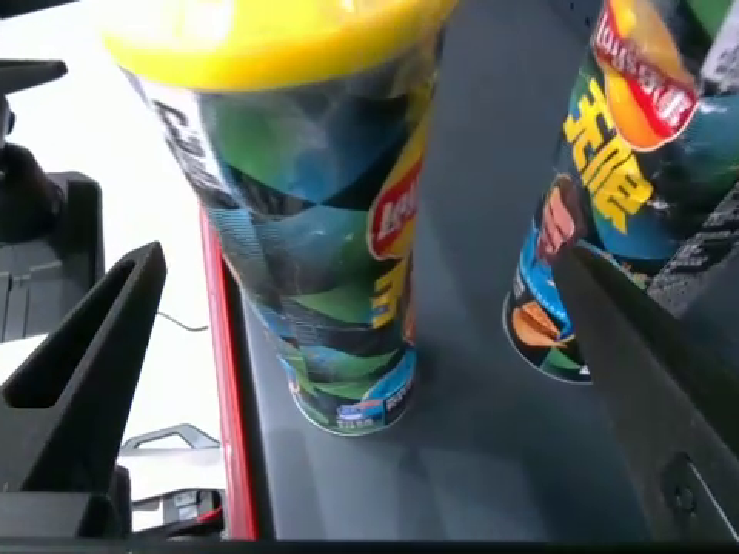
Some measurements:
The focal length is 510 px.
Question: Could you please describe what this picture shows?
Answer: Two colorful Lay's chip canisters stand on a dark gray surface with a red edge, with black gripper fingers visible at the left and right of the view.

Question: distance from camera to the point at 613,200, in centimeters? Roughly is fine. Answer in a sentence.
Answer: Seen from the camera, the point at 613,200 lies at a depth of 16 cm.

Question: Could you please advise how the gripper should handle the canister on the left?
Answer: Please grip it gently around its sides and keep it upright so that it isn't crushed or tipped over.

Question: Is the distance from the camera to the point at 505,307 greater than the distance to the point at 696,516? Return a boolean.
Answer: True

Question: Which has the larger distance to the camera, the point at 304,500 or the point at 180,71? Answer in a sentence.
Answer: Between the point at 304,500 and the point at 180,71, the one lying at greater depth is the point at 304,500.

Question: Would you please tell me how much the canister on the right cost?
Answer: I'm sorry, but the price can't be determined from this photo.

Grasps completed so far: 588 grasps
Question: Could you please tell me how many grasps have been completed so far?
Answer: 588 grasps

